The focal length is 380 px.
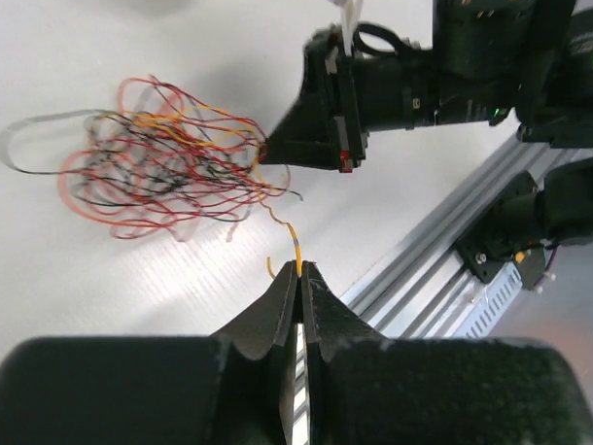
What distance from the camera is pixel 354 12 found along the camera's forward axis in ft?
0.819

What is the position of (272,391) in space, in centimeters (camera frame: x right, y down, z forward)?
(-0.3, 2.2, 5.0)

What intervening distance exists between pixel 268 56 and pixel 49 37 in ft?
0.674

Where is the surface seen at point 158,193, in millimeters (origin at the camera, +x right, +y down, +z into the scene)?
(-123, -26, 343)

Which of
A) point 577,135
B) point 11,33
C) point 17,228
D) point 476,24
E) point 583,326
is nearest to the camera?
point 476,24

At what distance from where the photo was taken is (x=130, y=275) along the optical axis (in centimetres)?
32.0

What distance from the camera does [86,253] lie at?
0.309 meters

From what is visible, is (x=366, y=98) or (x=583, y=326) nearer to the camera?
(x=366, y=98)

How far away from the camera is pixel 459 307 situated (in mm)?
464

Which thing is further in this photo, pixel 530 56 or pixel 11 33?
pixel 11 33

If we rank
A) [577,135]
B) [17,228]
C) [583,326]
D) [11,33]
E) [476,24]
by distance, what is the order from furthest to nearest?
[583,326] > [11,33] > [17,228] > [577,135] > [476,24]

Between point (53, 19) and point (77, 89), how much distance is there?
67mm

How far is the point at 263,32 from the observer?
426 millimetres

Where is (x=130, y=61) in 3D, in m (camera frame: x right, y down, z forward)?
(-0.155, -0.150, 0.357)

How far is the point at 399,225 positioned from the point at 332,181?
9.9cm

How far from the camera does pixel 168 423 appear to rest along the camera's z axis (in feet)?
0.096

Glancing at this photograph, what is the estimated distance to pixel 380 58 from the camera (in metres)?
0.263

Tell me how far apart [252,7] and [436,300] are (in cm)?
40.0

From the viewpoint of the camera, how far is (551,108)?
23.3 cm

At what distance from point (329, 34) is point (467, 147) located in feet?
1.128

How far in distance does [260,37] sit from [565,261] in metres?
0.548

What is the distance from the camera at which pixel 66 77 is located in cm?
33.1

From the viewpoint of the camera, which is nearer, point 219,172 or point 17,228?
point 17,228
